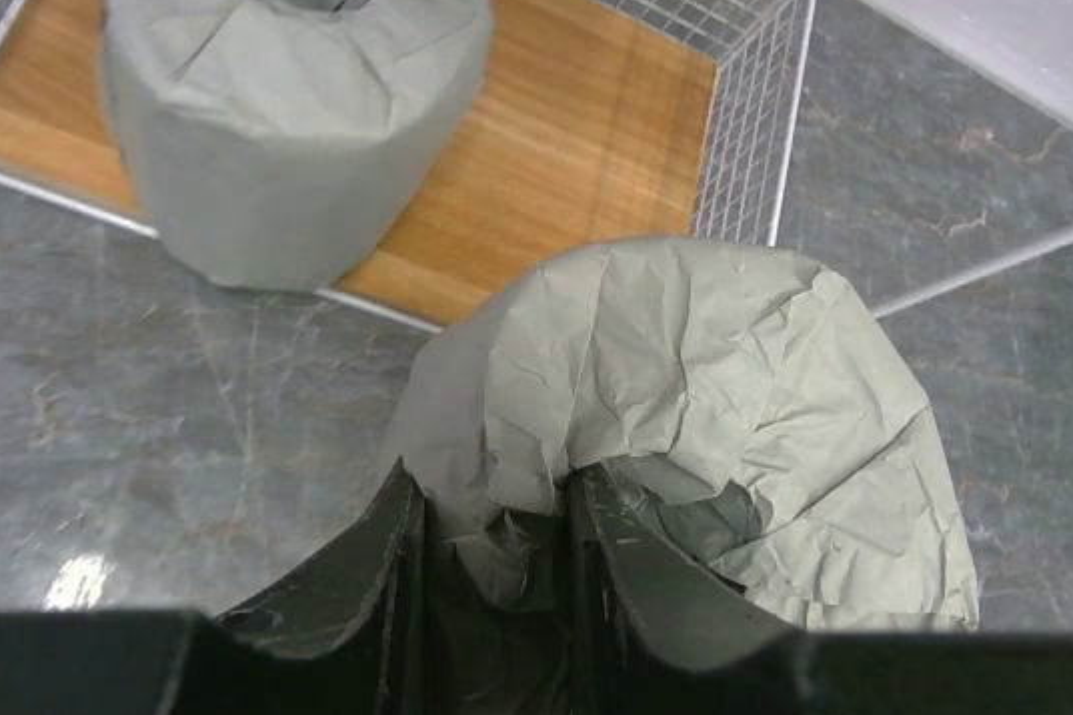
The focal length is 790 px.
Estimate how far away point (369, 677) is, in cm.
6.7
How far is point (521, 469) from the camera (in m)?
0.118
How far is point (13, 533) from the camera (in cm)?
26.3
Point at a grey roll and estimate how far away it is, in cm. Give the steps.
Position in the image: (297, 37)
Opposite edges: (101, 91), (477, 91)
Span in the image = 477 - 101 = 376 px
Physical span ~ 10.4 cm
Distance = focal length * physical span / span in the image = 790 * 10.4 / 376 = 21.9 cm
